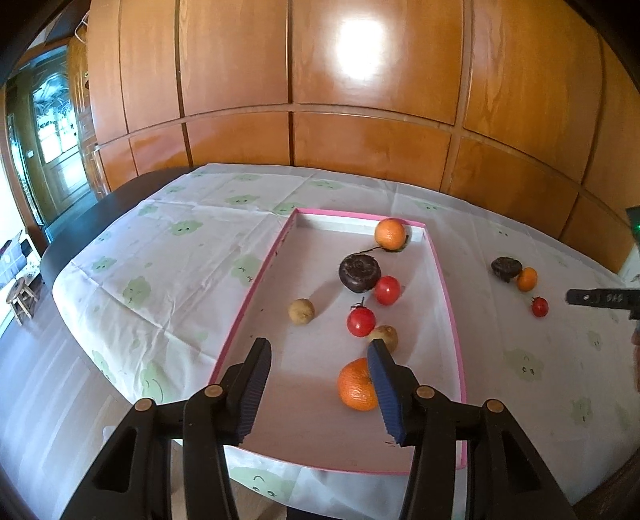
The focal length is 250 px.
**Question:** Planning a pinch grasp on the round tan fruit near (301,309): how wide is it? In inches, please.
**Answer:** ~0.9 in

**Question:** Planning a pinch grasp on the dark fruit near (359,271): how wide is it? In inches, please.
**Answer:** ~1.7 in

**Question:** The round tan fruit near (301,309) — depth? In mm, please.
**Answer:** ~215 mm

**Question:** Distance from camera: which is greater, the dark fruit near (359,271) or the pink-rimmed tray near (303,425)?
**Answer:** the dark fruit

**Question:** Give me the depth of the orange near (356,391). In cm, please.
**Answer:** ~15.1 cm

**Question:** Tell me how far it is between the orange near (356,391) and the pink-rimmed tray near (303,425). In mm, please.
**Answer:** ~51 mm

